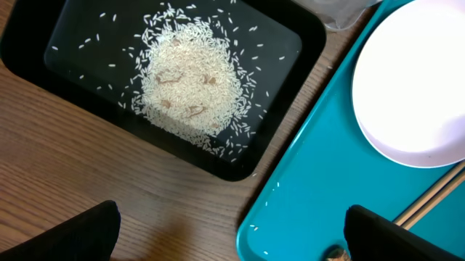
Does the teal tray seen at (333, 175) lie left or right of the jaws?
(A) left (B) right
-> B
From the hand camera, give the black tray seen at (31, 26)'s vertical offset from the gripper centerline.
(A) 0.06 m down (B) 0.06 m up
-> B
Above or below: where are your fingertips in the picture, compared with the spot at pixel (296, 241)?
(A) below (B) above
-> B
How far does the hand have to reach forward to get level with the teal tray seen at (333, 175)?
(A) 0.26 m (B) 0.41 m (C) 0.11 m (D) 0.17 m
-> D
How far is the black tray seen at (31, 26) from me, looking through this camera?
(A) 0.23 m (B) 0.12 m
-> A
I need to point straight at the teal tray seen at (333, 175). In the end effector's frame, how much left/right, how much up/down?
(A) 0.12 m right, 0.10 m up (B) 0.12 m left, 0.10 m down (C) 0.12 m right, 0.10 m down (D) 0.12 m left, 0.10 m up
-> C
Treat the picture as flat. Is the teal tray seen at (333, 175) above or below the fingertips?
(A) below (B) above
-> B
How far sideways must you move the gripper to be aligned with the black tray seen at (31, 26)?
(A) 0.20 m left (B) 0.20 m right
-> A
